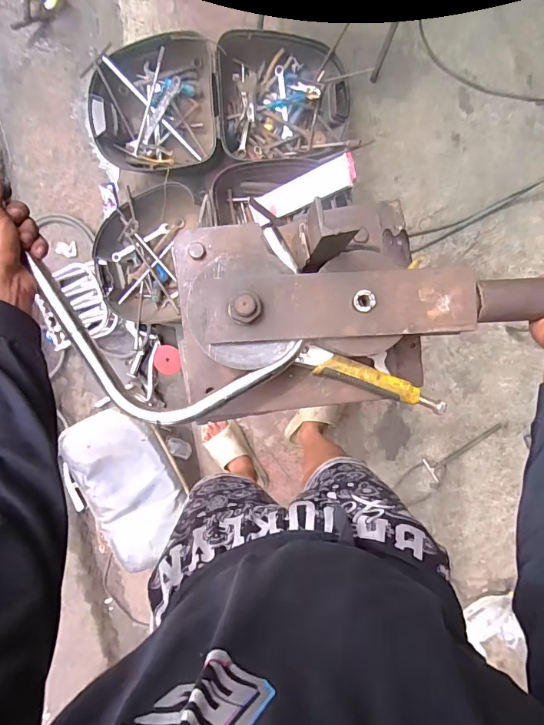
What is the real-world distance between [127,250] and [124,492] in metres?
0.736

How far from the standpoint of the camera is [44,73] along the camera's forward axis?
4.894 ft

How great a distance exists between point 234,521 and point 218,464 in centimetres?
80.9

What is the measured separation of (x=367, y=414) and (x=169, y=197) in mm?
945

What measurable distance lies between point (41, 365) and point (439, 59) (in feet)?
5.156

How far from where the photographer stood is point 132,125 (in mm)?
1321

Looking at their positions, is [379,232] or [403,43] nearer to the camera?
[379,232]

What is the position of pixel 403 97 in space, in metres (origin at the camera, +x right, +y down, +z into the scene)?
(0.423, -0.849, 1.397)

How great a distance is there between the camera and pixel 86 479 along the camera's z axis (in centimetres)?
126.4

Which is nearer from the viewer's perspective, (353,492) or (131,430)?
(353,492)

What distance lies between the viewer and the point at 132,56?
1240 millimetres

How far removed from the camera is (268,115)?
1338mm

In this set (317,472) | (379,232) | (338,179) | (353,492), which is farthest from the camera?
(338,179)

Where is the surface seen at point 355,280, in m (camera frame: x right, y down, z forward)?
(0.088, -0.087, 0.462)

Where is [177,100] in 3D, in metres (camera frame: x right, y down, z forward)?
(-0.286, -0.790, 1.315)

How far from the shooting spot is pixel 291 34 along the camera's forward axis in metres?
1.296

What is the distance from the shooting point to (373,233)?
53.8cm

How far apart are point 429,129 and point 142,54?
0.900 meters

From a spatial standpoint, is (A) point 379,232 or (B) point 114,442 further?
(B) point 114,442

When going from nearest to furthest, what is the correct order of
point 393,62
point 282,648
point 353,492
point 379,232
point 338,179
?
point 282,648 < point 379,232 < point 353,492 < point 338,179 < point 393,62

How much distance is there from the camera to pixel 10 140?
1492 mm

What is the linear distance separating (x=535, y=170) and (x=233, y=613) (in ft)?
5.397

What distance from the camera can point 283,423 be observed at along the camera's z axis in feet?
4.750
